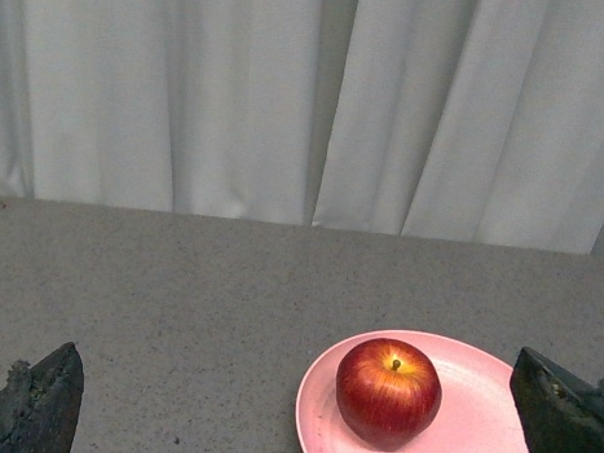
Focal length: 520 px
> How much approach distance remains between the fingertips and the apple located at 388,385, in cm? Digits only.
20.9
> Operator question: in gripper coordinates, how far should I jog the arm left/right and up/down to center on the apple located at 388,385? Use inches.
right by 3.8, down by 7.8
